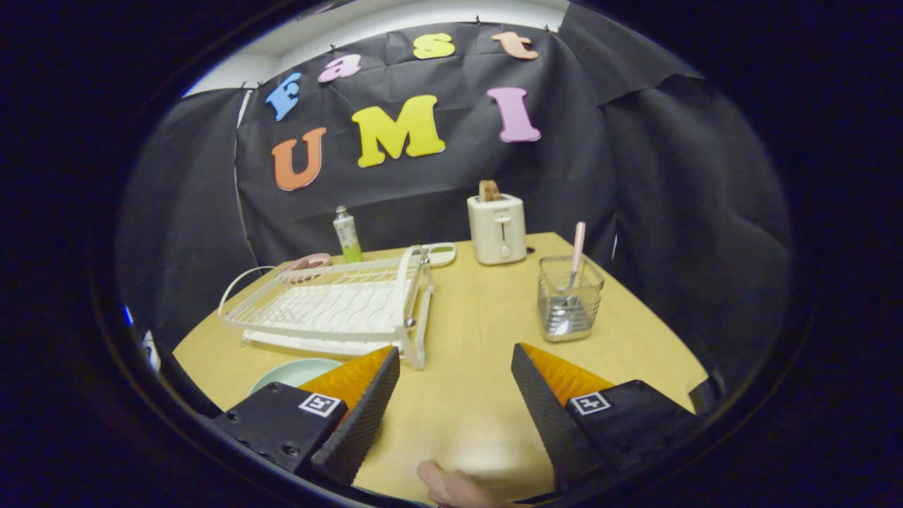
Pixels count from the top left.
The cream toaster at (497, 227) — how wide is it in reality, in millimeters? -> 129
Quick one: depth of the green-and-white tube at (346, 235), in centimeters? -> 60.3
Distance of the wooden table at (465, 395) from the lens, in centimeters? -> 21.2
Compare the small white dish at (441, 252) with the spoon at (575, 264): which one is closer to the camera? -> spoon
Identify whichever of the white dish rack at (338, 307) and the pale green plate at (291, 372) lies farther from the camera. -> white dish rack
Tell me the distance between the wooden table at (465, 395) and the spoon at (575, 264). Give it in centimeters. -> 23.9
